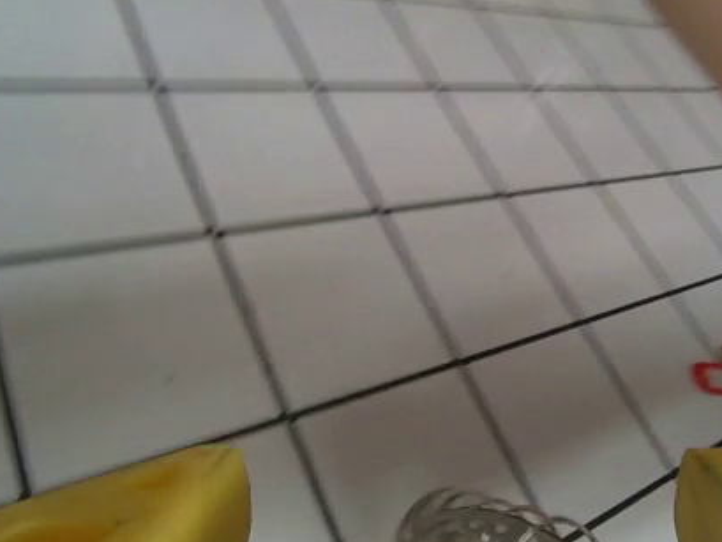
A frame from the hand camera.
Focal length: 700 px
How far are the gripper fingertips from the red tag at pixel (705,373)?
Answer:
40.4 cm
